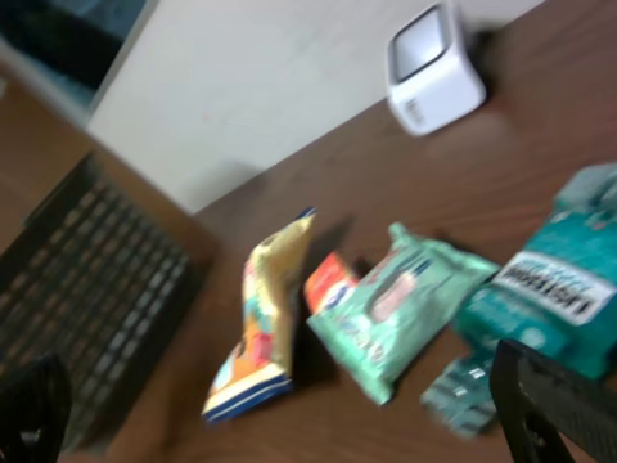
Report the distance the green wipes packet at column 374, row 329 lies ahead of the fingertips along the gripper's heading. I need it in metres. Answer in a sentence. The approach depth from the fingertips to the green wipes packet at column 374, row 329 is about 0.165m.
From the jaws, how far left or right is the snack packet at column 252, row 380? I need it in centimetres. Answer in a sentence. I need to move sideways to line up with the snack packet at column 252, row 380, and the move is 1.7cm to the left.
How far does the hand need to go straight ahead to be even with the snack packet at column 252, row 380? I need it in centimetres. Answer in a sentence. The approach-axis offset between the TCP and the snack packet at column 252, row 380 is 18.4cm.
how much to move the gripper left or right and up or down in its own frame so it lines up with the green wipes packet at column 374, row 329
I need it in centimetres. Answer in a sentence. Aligning the claw with the green wipes packet at column 374, row 329 in the gripper's own frame takes 7.0cm to the right and 11.3cm down.
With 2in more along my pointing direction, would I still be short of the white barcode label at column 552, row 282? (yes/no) yes
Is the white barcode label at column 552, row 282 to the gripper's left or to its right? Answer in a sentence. Horizontally, the white barcode label at column 552, row 282 is offset from the gripper to the right.
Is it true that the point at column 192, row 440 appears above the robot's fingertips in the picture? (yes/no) No.
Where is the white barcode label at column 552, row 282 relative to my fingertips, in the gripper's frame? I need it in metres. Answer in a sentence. In the gripper frame, the offset from the fingertips to the white barcode label at column 552, row 282 is 0.146m to the right, 0.044m down and 0.116m forward.
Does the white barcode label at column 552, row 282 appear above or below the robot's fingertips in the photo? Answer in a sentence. The white barcode label at column 552, row 282 appears above the robot's fingertips in the photo.
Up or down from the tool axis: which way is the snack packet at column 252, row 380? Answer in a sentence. To aim directly at the snack packet at column 252, row 380, the end effector must shift, in its own frame, down.
